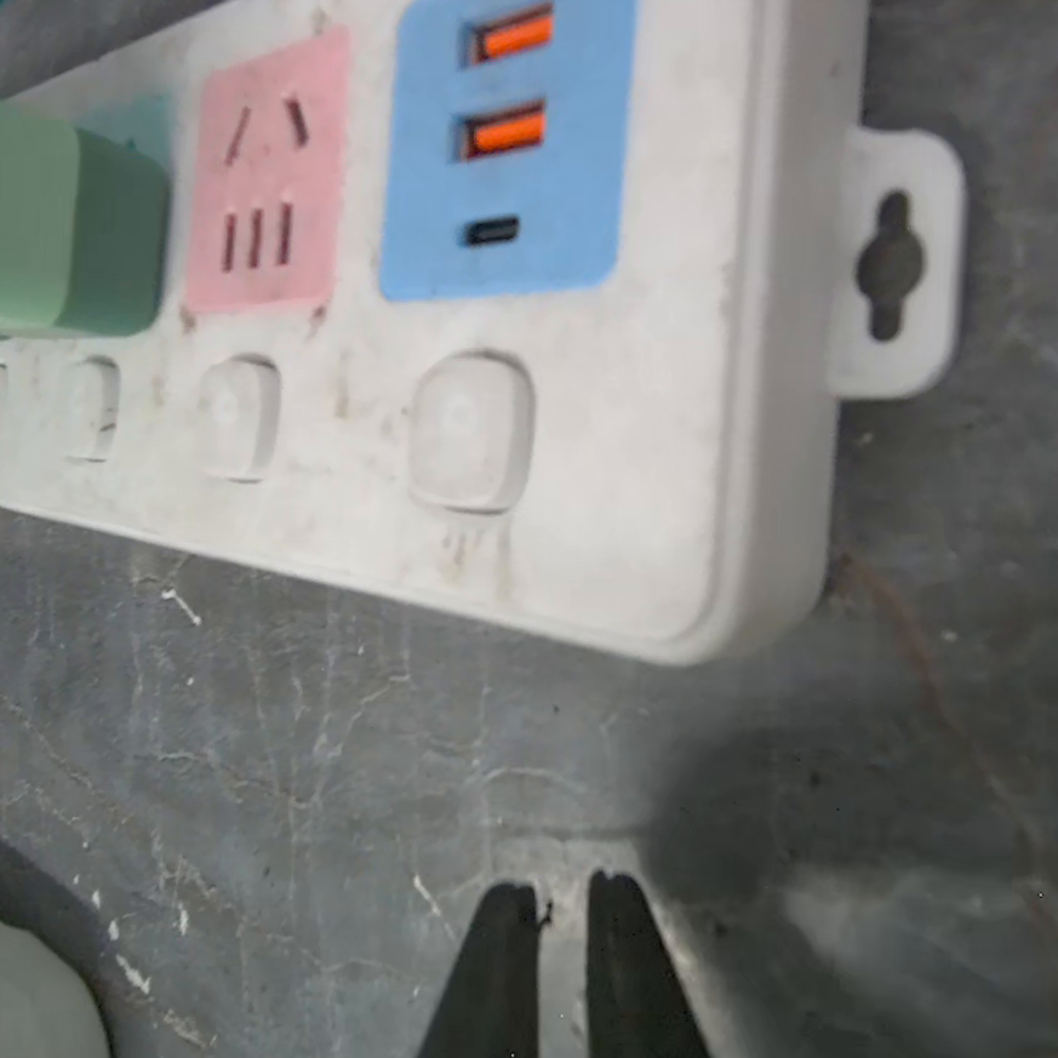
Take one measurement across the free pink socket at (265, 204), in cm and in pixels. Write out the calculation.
Real size: about 3.3 cm
Edges: (258, 307), (278, 49)
Apparent size = sqrt((278 - 258)^2 + (307 - 49)^2) = 259 px
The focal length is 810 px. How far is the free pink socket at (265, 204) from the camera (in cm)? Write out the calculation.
Depth = focal length * real size / apparent size = 810 * 3.3 / 259 = 10.3 cm
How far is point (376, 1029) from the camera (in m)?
0.130
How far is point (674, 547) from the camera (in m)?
0.073
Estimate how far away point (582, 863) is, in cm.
11.0
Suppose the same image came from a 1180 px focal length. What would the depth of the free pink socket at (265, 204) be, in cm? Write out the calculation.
Depth = focal length * real size / apparent size = 1180 * 3.3 / 259 = 15.0 cm
